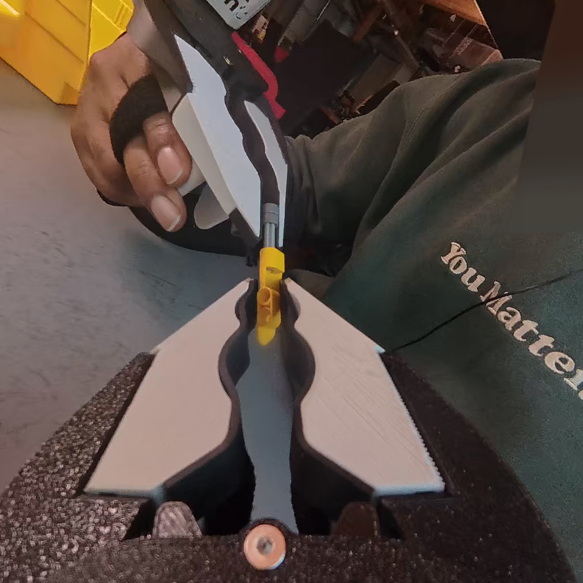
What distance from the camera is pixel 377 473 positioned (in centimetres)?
6.4

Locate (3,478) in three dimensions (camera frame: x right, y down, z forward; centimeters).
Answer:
(-11.0, 7.2, 12.4)

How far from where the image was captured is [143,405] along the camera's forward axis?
0.251ft

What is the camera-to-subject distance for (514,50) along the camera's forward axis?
4.155m

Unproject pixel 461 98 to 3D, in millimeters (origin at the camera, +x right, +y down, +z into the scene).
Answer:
(141, -158, 322)

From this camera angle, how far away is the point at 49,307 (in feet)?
0.620

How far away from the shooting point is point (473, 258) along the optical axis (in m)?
0.247

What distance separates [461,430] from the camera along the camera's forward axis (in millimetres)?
74

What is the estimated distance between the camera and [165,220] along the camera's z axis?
16.7cm

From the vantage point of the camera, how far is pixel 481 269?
24.1 centimetres

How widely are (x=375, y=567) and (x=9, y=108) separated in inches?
15.32

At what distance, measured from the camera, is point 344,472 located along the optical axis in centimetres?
6.5

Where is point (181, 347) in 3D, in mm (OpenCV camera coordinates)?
(-31, 16, 95)
